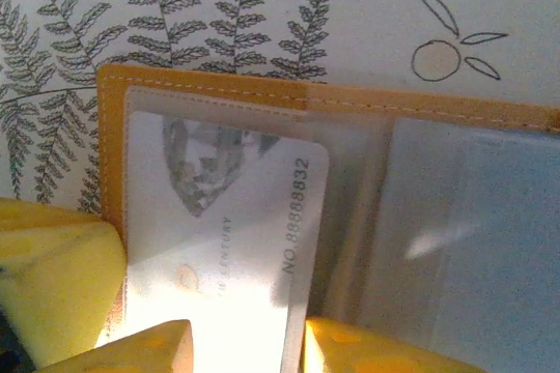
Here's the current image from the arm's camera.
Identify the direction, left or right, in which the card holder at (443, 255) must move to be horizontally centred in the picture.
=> left
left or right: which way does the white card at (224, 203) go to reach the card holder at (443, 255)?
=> right
